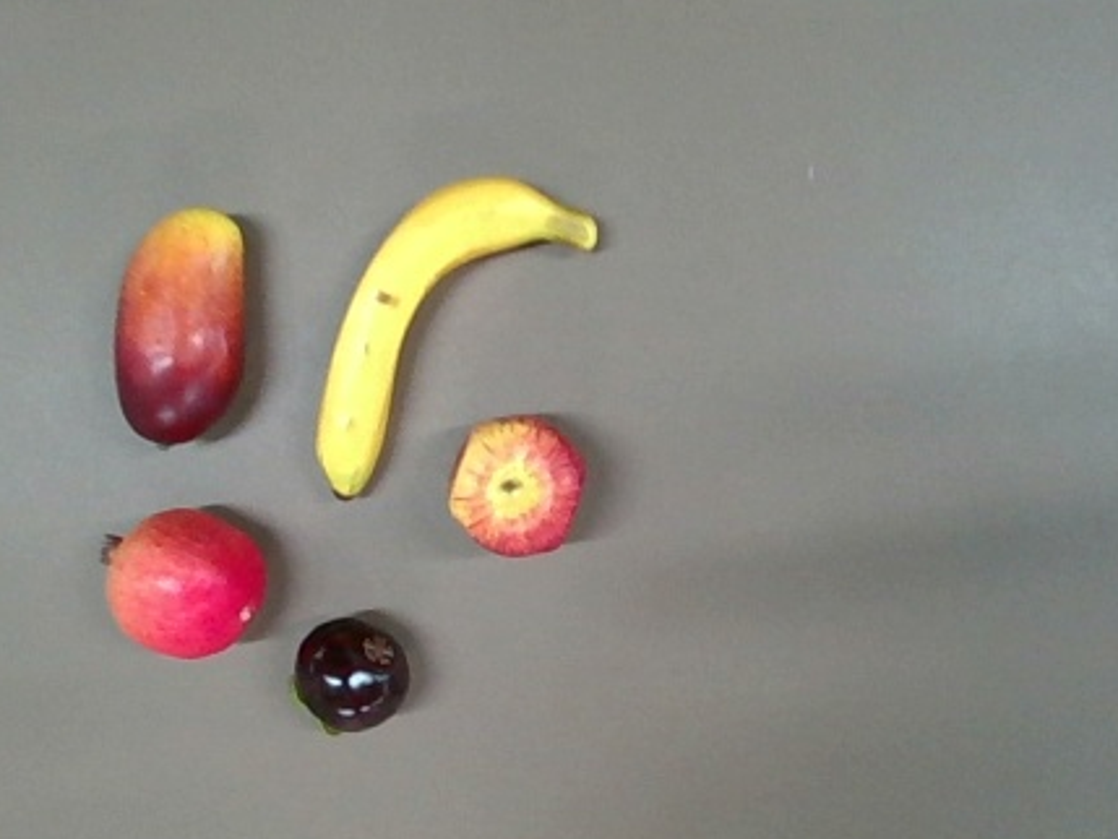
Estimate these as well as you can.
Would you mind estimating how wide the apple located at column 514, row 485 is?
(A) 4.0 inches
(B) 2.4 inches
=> B
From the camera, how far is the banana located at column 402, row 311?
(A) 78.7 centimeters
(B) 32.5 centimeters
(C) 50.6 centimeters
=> C
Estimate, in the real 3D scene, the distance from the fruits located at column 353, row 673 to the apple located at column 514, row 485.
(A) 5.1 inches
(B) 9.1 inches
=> A
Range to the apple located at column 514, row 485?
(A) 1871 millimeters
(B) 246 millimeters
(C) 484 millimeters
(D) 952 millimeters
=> C
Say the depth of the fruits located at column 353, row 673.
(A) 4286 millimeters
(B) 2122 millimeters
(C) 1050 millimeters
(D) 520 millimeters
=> D
